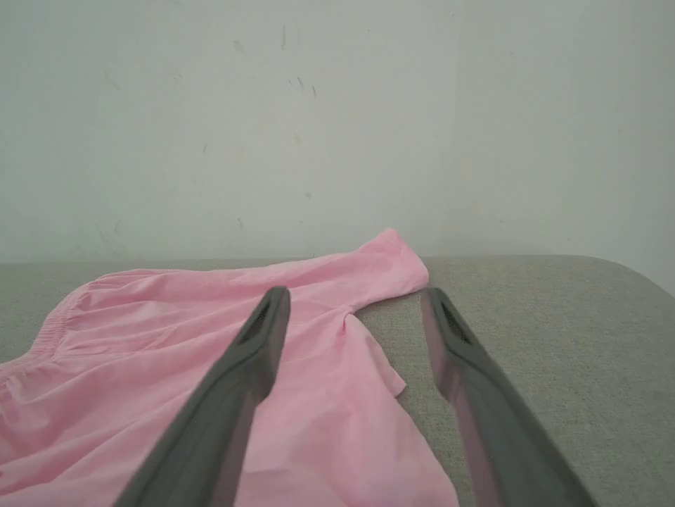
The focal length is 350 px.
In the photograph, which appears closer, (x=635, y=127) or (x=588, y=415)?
(x=588, y=415)

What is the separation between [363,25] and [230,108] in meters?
0.221

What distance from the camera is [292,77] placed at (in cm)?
52.2

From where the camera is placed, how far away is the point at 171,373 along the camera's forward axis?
0.280 meters

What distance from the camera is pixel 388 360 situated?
0.281 m

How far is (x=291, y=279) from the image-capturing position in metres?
0.381

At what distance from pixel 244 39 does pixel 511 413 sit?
0.574 meters

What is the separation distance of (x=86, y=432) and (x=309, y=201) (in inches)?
16.81

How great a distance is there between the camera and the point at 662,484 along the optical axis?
0.166 m

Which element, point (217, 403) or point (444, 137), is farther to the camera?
point (444, 137)

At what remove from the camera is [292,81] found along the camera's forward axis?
1.716 ft

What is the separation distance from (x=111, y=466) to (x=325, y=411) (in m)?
0.132

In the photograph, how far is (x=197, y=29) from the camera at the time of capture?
0.506m

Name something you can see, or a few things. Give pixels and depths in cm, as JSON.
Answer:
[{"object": "cloth", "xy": [331, 394], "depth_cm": 24.6}]

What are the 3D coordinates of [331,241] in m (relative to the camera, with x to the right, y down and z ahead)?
(-0.010, -0.019, 0.606)

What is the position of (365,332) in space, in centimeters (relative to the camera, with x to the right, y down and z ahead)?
(2.5, 6.9, 29.8)

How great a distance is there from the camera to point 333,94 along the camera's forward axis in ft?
1.725

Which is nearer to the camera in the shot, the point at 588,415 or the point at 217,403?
the point at 217,403
